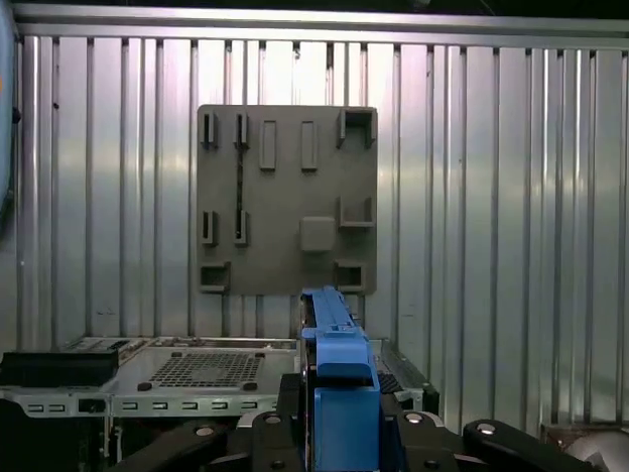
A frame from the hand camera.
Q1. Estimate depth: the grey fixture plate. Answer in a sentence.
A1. The depth is 52.3 cm.

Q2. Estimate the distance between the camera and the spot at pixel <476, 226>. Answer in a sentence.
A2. That's 54.2 cm.

